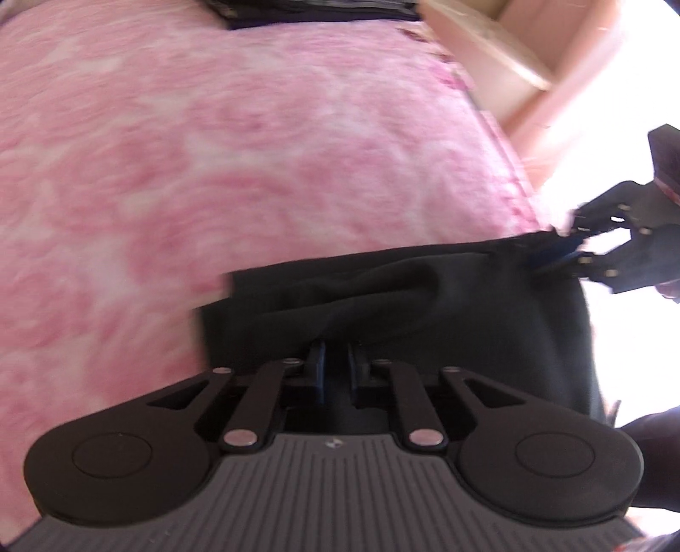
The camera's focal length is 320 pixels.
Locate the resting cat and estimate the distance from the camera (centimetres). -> Not found
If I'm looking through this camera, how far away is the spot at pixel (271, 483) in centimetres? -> 4.8
